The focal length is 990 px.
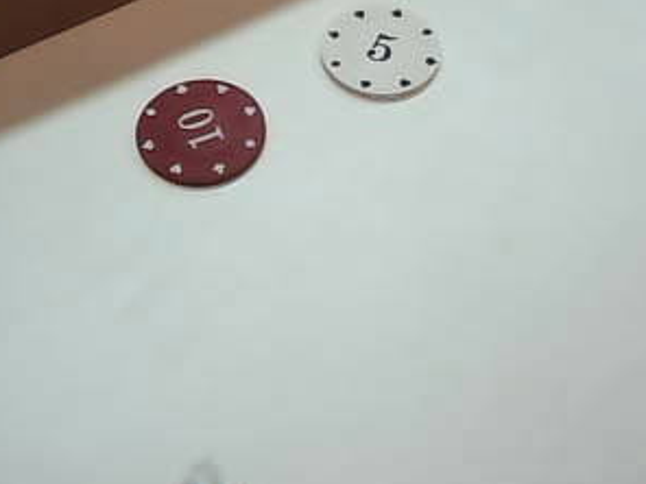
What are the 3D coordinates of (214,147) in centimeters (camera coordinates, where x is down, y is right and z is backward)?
(-2.7, -3.1, -28.4)

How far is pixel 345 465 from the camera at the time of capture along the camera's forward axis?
0.240 m

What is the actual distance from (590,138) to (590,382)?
0.077 metres

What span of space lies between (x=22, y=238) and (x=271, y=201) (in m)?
0.068

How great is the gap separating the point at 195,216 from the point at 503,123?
0.095 metres

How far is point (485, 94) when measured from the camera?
0.299m

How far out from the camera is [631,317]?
261 mm

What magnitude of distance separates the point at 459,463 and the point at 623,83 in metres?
0.131

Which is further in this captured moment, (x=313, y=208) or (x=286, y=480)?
(x=313, y=208)

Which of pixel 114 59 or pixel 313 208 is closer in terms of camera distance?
pixel 313 208

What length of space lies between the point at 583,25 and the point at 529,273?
0.313ft

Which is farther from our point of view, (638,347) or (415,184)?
(415,184)

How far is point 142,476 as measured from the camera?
0.780ft

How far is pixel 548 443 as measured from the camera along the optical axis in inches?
9.59

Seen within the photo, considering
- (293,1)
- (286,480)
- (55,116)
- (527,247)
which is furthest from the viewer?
(293,1)

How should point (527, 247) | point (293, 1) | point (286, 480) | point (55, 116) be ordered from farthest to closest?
point (293, 1) > point (55, 116) > point (527, 247) > point (286, 480)

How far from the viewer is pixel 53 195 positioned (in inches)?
10.91

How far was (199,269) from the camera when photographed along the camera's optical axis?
0.266 metres

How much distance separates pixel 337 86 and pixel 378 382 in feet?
0.314

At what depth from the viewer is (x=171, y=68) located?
11.88 inches

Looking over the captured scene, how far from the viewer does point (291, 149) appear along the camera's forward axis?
287 millimetres

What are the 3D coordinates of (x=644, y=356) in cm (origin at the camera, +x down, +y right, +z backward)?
(2.8, 8.1, -25.5)

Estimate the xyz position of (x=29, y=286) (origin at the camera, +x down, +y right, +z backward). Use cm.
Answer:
(1.2, -7.7, -26.2)
